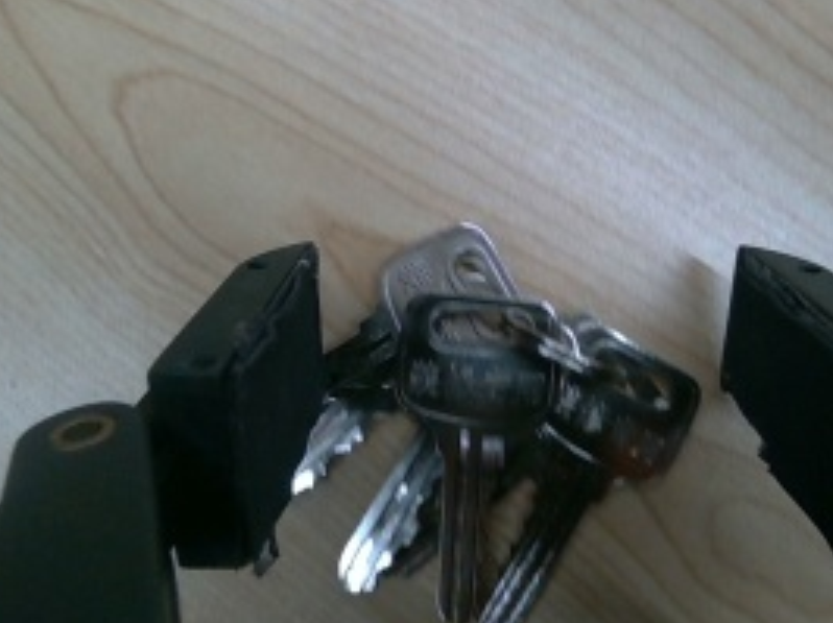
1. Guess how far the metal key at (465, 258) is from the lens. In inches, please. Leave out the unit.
4.4
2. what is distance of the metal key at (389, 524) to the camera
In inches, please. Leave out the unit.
4.3
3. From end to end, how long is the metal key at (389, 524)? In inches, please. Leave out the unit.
1.0
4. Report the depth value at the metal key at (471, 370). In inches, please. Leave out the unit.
4.2
